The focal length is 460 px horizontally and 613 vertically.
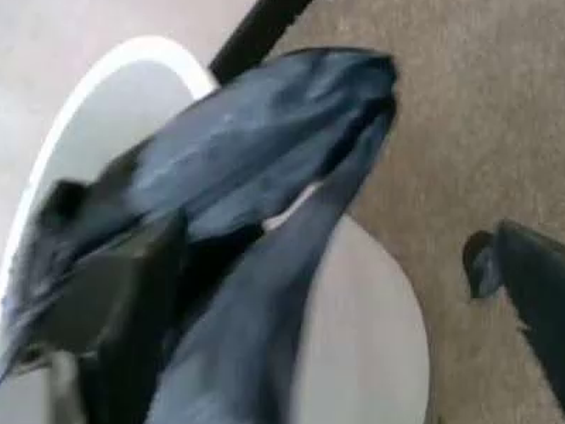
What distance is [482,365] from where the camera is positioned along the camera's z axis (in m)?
0.370

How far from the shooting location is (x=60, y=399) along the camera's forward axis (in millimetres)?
70

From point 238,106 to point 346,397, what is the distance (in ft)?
0.619

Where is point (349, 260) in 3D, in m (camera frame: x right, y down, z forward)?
(0.044, 0.024, 0.301)

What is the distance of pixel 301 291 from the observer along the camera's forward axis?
13.2 centimetres

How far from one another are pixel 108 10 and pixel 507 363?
1.572 ft

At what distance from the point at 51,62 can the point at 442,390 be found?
0.492 metres

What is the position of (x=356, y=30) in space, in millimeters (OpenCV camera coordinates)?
(85, -155, 533)

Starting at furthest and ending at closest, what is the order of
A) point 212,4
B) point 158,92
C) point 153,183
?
1. point 212,4
2. point 158,92
3. point 153,183

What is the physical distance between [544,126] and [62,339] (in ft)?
1.297

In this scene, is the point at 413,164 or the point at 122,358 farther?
the point at 413,164

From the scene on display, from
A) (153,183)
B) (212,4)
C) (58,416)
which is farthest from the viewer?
(212,4)

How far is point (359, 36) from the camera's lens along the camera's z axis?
1.734 ft

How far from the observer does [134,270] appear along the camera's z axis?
0.093 metres

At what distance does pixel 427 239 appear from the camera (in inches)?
16.68

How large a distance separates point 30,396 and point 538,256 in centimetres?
10.5

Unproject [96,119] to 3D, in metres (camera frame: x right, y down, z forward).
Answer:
(-0.134, -0.050, 0.336)

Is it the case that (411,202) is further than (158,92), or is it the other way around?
(411,202)

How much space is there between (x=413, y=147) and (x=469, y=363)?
0.534ft

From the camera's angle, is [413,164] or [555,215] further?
[413,164]

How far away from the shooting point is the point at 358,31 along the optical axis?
0.531 metres

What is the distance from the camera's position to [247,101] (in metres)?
0.136

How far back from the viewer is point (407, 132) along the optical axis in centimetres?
46.0
